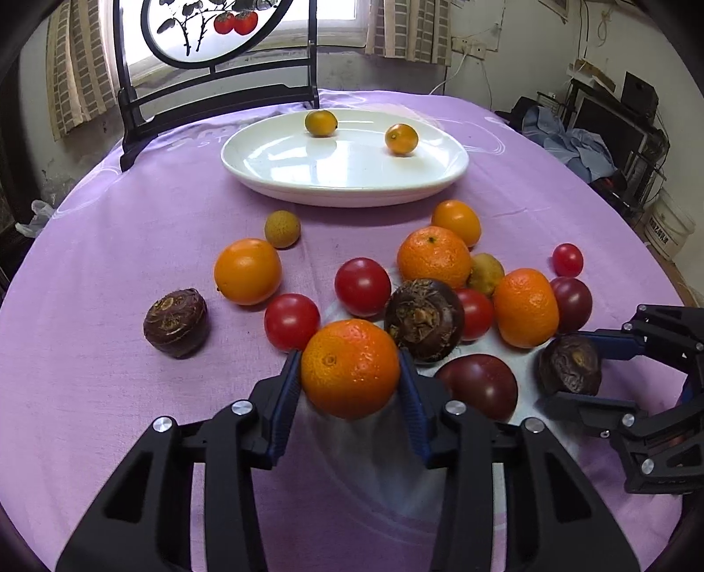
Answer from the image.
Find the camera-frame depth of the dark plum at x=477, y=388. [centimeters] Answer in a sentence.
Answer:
The distance from the camera to the dark plum at x=477, y=388 is 9.3 centimeters.
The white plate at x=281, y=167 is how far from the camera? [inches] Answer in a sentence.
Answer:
From where the picture was taken, the white plate at x=281, y=167 is about 9.9 inches away.
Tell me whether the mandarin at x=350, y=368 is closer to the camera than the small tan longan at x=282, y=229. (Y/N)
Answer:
Y.
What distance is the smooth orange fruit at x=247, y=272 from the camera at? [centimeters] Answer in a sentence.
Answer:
From the viewpoint of this photo, the smooth orange fruit at x=247, y=272 is 13.4 centimeters away.
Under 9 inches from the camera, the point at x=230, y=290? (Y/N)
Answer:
Y.
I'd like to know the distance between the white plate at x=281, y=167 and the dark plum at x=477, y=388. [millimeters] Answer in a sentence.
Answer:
Measured in 3D, the distance from the white plate at x=281, y=167 to the dark plum at x=477, y=388 is 256 millimeters.
